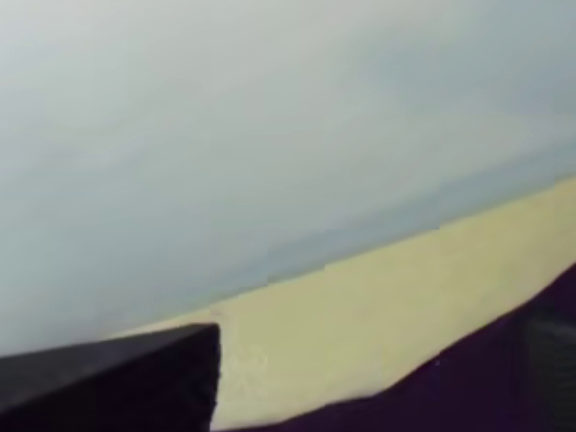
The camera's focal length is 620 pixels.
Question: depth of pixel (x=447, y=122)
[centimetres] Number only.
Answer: 35.0

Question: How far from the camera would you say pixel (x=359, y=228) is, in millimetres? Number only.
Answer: 421

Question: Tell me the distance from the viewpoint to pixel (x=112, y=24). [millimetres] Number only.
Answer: 320

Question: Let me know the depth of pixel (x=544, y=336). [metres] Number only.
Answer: 0.101

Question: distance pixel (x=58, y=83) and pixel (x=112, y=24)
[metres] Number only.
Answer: 0.060

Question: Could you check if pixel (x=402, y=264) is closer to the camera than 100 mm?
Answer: no

